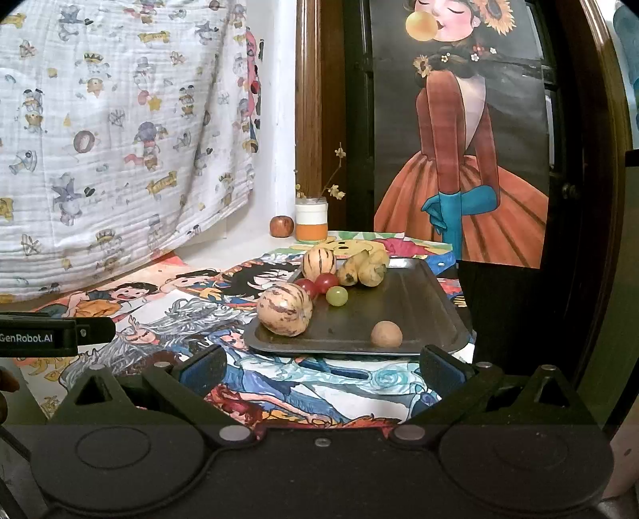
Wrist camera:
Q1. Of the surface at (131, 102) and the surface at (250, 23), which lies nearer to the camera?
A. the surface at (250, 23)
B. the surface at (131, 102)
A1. B. the surface at (131, 102)

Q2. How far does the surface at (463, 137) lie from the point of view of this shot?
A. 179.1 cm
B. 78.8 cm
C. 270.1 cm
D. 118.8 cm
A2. B. 78.8 cm

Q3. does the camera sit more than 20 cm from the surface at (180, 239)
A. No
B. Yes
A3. B. Yes

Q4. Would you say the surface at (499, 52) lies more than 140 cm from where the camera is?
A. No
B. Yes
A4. A. No

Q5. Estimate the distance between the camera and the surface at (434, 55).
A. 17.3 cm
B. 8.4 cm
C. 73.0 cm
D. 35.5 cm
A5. C. 73.0 cm

